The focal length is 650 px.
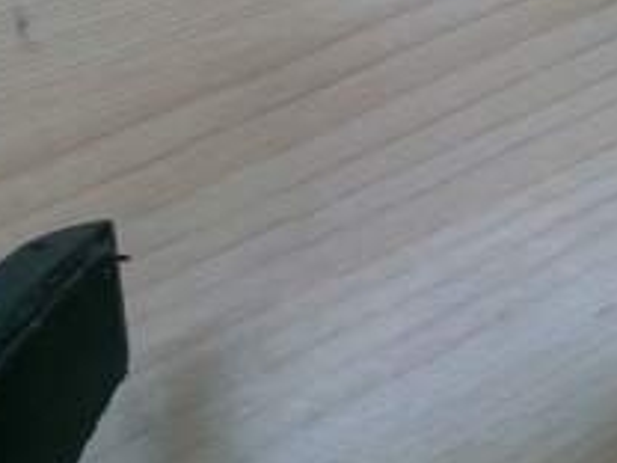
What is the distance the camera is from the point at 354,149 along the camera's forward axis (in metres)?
0.136

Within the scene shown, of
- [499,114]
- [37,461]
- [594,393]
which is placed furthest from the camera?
[499,114]

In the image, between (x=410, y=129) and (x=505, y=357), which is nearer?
(x=505, y=357)

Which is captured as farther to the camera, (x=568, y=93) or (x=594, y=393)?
(x=568, y=93)

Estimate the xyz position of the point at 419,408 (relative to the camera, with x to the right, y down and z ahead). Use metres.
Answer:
(0.020, 0.031, 0.112)

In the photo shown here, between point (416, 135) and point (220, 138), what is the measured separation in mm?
42

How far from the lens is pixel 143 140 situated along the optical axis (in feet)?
0.464

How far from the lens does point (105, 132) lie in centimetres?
14.3

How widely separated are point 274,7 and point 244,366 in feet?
0.288

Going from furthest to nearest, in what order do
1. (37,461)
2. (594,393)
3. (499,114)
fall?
(499,114) → (594,393) → (37,461)

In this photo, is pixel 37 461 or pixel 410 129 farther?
pixel 410 129

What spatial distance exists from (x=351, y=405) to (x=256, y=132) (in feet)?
0.201

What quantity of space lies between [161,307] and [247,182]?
0.031 meters

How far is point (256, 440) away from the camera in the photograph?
11.2cm

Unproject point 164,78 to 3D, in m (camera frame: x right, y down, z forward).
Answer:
(-0.033, -0.035, 0.149)

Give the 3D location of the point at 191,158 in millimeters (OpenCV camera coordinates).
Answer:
(-25, -16, 139)

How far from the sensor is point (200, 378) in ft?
0.387

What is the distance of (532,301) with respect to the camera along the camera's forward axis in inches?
4.68

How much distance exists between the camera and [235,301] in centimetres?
12.4

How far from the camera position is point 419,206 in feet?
0.424

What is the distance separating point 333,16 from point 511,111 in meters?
0.049

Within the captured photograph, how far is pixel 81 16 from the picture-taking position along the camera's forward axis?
0.159m

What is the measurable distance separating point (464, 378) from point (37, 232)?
0.291 feet
